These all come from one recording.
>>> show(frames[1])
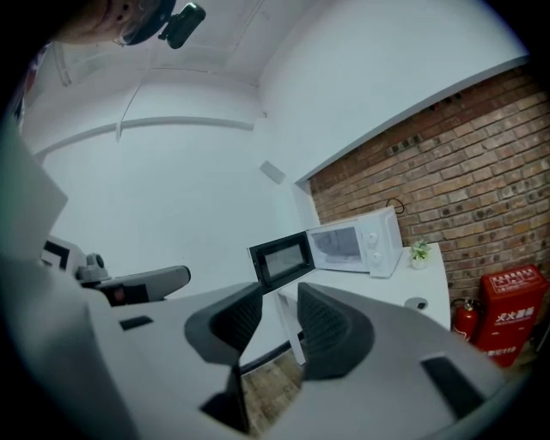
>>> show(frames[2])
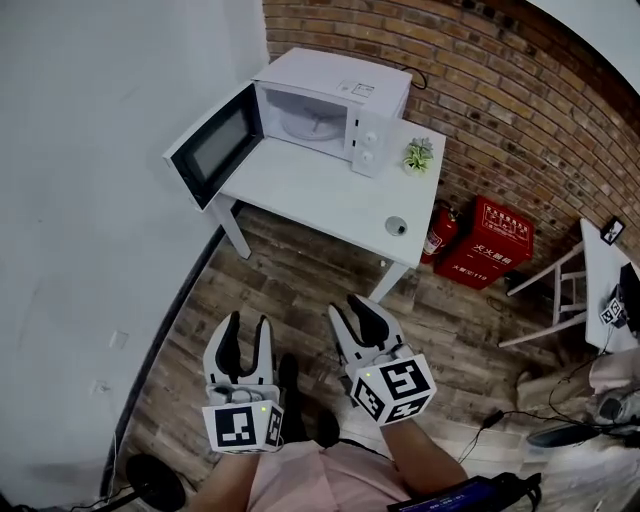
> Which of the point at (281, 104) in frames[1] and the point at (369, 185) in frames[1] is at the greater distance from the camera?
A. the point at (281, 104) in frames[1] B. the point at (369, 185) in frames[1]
A. the point at (281, 104) in frames[1]
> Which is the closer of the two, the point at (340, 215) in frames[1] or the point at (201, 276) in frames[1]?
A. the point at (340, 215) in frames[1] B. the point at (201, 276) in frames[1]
B. the point at (201, 276) in frames[1]
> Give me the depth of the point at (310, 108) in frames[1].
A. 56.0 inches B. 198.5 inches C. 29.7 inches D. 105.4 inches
C. 29.7 inches
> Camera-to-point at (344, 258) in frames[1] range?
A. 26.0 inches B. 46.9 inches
A. 26.0 inches
